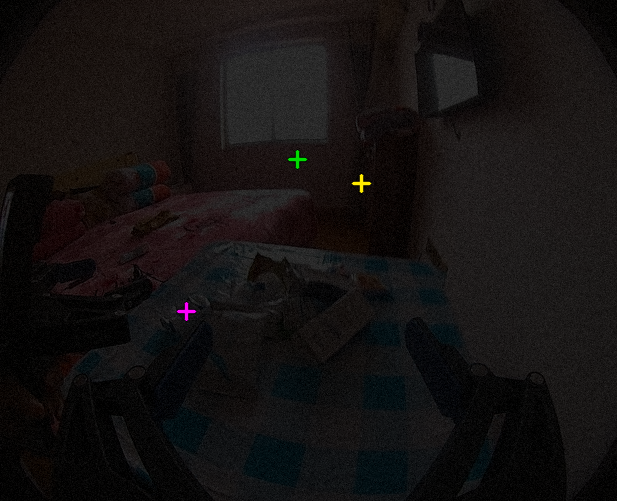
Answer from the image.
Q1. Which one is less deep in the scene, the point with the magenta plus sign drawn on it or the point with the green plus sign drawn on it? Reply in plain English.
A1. Weighing the point with the magenta plus sign drawn on it against the point with the green plus sign drawn on it for camera distance, the nearer is the point with the magenta plus sign drawn on it.

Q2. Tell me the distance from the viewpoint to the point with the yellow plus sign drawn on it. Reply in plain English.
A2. From where the picture was taken, the point with the yellow plus sign drawn on it is about 2.60 metres away.

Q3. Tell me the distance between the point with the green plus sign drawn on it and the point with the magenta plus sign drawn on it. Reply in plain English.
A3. Between the point with the green plus sign drawn on it and the point with the magenta plus sign drawn on it, the distance is 2.66 metres.

